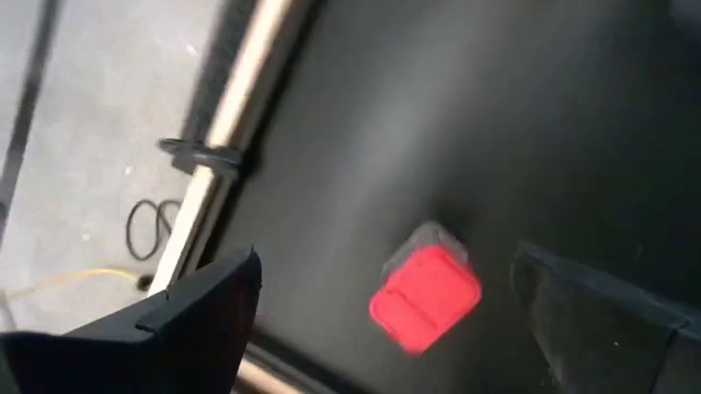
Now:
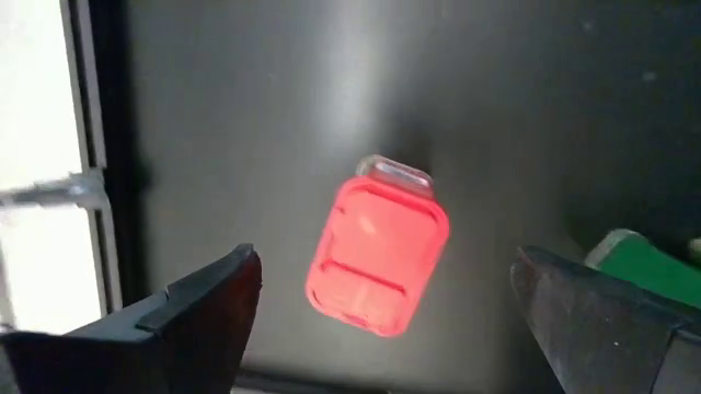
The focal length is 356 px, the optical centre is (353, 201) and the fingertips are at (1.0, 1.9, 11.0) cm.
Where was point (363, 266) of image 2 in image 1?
[415, 301]
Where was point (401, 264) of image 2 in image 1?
[440, 309]
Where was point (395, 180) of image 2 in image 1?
[453, 251]
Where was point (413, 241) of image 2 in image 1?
[453, 298]
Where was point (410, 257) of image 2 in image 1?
[447, 307]
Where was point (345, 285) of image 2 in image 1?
[398, 309]
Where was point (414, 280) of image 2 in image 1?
[444, 322]
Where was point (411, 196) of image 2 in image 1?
[459, 266]
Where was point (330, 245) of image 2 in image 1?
[400, 279]
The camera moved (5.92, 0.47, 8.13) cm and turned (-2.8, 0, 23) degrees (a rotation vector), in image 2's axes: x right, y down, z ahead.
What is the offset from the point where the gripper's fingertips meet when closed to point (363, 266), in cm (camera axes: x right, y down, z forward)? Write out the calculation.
In image 1: (415, 301)
Lens distortion: small
With the camera's turn undone = (415, 301) rotated by (2.8, 0, -23) degrees = (445, 251)
Disparity in x = 445 − 363 = 82 px
Pixels from centre = 445 − 353 = 92 px
Depth = (focal length × move right − pixels from centre × move ahead) ÷ disparity = (356 × 5.92 − 92 × 8.13) ÷ 82 = (2107.52 − 747.96) ÷ 82 = 1359.56 ÷ 82 = 16.6 cm
Right of the camera = (x − centre x) × depth ÷ focal length = (363 − 353) × 16.6 ÷ 356 = 0.5 cm
Down from the camera = (y − centre y) × depth ÷ focal length = (266 − 201) × 16.6 ÷ 356 = 3.0 cm
Offset = (right, down, depth) − fingertips = (0.5, 3.0, 16.6) − (1.0, 1.9, 11.0) = (-0.5, 1.1, 5.6) cm
Is that point where the fingertips would close? no
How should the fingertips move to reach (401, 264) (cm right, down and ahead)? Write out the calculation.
In image 1: (440, 309)
Lens distortion: small
With the camera's turn undone = (440, 309) rotated by (2.8, 0, -23) degrees = (471, 249)
Disparity in x = 471 − 401 = 70 px
Pixels from centre = 471 − 353 = 118 px
Depth = (focal length × move right − pixels from centre × move ahead) ÷ disparity = (356 × 5.92 − 118 × 8.13) ÷ 70 = (2107.52 − 959.34) ÷ 70 = 1148.18 ÷ 70 = 16.4 cm
Right of the camera = (x − centre x) × depth ÷ focal length = (401 − 353) × 16.4 ÷ 356 = 2.2 cm
Down from the camera = (y − centre y) × depth ÷ focal length = (264 − 201) × 16.4 ÷ 356 = 2.9 cm
Offset = (right, down, depth) − fingertips = (2.2, 2.9, 16.4) − (1.0, 1.9, 11.0) = (1.2, 1.0, 5.4) cm
Is that point where the fingertips would close? no
